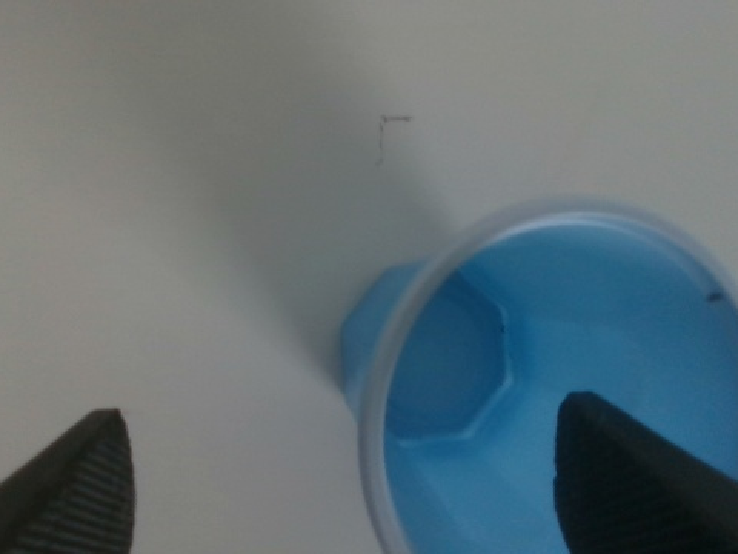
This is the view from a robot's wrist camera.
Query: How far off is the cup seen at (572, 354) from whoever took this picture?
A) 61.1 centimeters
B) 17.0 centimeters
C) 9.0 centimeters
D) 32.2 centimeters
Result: B
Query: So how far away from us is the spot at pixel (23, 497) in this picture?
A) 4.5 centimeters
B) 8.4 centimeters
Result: B
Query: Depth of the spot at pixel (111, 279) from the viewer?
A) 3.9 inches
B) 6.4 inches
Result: B
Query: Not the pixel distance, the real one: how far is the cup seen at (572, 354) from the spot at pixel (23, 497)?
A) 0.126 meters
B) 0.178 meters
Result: A
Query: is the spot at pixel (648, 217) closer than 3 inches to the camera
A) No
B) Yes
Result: A
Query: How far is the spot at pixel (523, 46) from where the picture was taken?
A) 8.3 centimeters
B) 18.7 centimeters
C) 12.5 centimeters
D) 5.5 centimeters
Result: B
